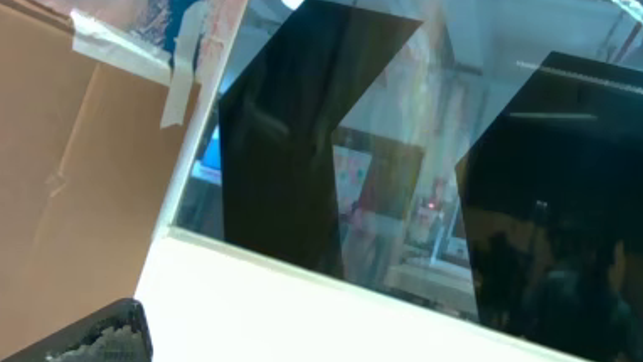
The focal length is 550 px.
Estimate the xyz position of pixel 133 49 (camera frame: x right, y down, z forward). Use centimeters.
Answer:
(-23.9, -17.1, 73.8)

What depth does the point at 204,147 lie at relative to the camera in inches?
36.90

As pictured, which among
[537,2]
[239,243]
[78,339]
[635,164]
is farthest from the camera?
[239,243]

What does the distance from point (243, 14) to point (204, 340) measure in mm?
526

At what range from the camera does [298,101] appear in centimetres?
90.1

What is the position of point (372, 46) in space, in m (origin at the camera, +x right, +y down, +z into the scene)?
(0.084, -0.219, 0.873)

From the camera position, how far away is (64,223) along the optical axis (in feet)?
2.371

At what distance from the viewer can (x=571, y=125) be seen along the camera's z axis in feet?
2.518

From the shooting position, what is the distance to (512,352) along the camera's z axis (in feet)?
2.380

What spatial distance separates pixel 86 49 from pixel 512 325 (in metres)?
0.657

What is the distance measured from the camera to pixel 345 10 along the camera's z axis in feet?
2.927

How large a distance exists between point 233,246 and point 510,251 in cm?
43.1

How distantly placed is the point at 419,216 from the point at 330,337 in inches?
8.48

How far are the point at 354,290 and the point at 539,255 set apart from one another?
10.80 inches

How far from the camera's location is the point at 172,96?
2.763 ft

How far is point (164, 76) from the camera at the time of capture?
2.652 feet

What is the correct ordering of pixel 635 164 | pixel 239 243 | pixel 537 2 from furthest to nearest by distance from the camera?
pixel 239 243
pixel 537 2
pixel 635 164

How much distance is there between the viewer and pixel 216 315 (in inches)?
33.85

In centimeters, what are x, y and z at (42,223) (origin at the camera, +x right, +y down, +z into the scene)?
(-31.8, 4.6, 69.3)

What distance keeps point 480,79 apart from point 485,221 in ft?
0.715

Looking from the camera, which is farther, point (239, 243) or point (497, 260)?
point (239, 243)

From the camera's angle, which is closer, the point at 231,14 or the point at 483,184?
the point at 483,184
